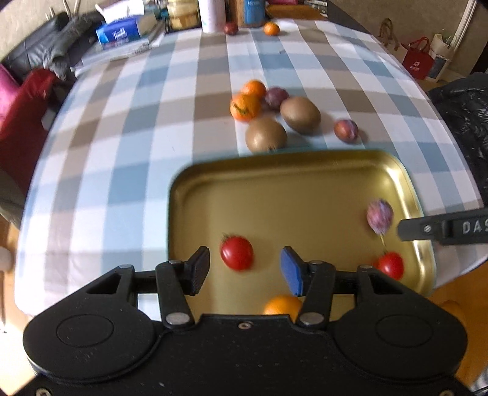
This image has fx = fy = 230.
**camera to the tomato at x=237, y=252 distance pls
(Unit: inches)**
Around 8.7in.

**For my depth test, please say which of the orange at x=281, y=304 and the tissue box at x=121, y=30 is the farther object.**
That would be the tissue box.

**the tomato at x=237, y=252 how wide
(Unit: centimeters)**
Best guess: 3.4cm.

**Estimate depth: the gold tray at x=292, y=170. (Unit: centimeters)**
Roughly 28.6cm from the viewpoint.

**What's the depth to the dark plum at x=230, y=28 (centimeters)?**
43.6cm or so.

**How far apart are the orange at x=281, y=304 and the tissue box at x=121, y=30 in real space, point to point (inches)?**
Straight line: 28.9in.

